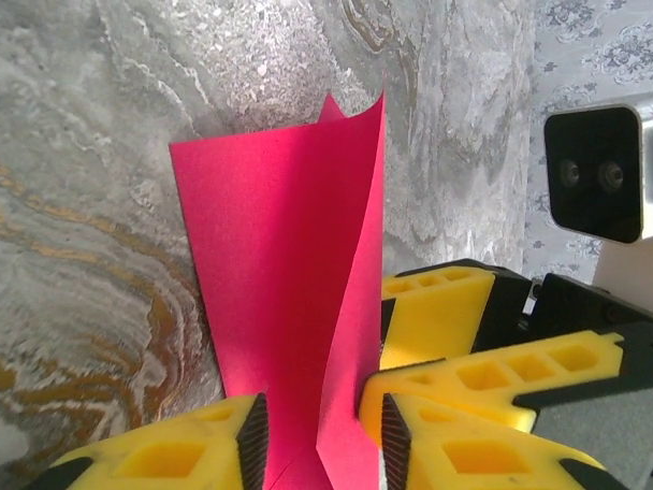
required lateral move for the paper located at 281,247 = left
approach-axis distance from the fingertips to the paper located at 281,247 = 1.2 in
